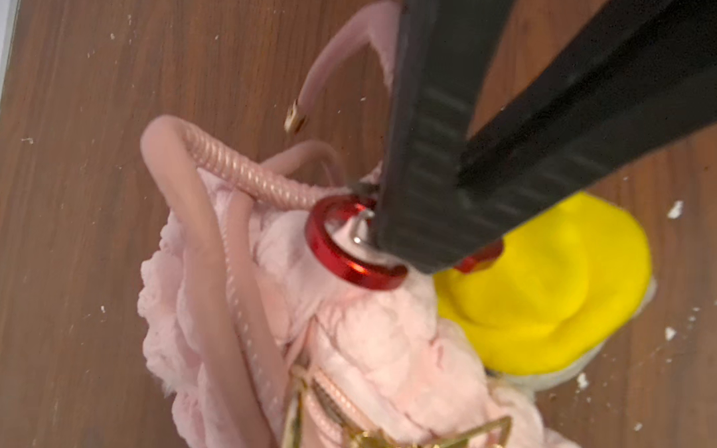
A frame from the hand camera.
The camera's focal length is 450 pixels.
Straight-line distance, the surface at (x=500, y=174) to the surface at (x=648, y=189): 17.9 centimeters.
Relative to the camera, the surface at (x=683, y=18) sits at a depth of 7.1 centimeters.
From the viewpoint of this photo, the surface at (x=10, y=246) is 37.2 centimeters away.
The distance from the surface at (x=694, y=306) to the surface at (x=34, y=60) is 56.4 centimeters.
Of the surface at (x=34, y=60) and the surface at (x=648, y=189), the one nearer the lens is the surface at (x=648, y=189).
